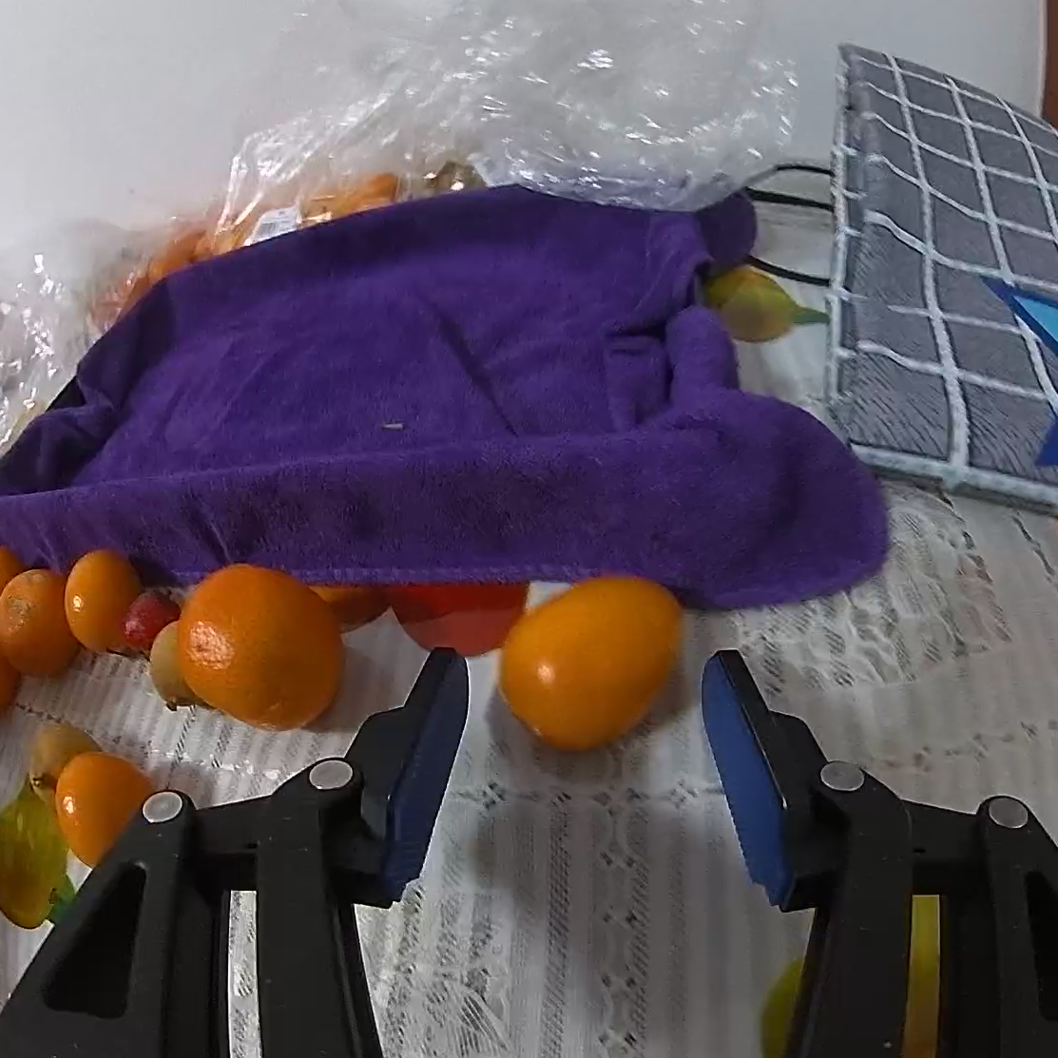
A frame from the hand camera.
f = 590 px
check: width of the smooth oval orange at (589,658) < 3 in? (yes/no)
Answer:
yes
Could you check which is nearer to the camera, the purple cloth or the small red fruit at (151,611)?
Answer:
small red fruit
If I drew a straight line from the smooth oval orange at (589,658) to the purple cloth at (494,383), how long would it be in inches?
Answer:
4.8
